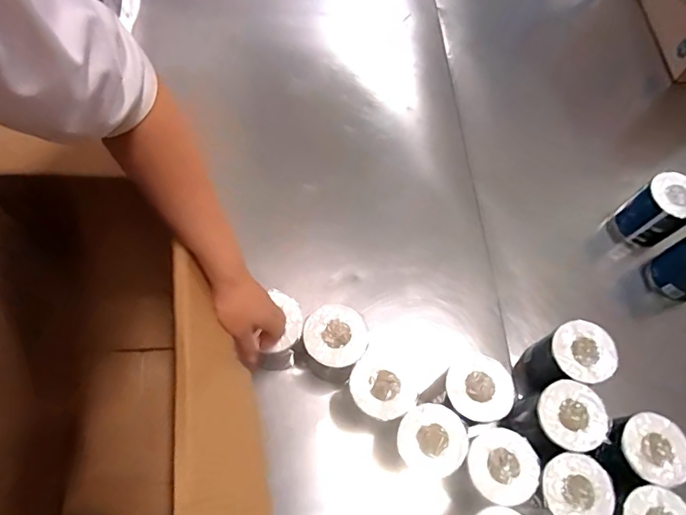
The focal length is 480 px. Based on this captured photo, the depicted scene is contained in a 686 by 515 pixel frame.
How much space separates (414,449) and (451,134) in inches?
25.09

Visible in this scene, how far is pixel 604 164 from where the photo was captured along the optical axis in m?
1.162

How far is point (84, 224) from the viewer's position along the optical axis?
708 millimetres

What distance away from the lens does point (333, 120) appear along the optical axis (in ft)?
3.420

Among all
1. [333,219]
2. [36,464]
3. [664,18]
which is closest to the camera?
[36,464]

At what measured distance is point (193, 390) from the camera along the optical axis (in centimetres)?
43.8

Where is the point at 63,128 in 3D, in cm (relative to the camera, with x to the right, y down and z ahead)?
(-19.8, -9.1, 33.5)

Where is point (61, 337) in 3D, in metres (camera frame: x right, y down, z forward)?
(-0.424, 0.121, 0.692)

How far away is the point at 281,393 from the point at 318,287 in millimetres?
191

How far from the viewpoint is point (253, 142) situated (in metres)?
1.064

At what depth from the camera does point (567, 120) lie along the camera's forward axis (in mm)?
1251

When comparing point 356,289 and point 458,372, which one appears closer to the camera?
point 458,372

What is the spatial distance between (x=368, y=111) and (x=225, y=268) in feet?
2.140

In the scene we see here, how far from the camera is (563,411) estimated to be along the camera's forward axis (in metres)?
0.647

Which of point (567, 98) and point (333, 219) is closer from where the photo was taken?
point (333, 219)

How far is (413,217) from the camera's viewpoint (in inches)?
37.60

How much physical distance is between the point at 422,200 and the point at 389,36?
443 millimetres

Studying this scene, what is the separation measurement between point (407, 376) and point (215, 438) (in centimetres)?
31.4

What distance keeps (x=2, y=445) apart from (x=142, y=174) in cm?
47.9

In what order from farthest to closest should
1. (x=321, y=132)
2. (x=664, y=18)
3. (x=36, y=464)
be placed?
1. (x=664, y=18)
2. (x=321, y=132)
3. (x=36, y=464)

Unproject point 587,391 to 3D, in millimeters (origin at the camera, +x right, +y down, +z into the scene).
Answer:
(339, 187, 664)

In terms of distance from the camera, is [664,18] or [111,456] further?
[664,18]

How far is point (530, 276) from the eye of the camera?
2.874ft
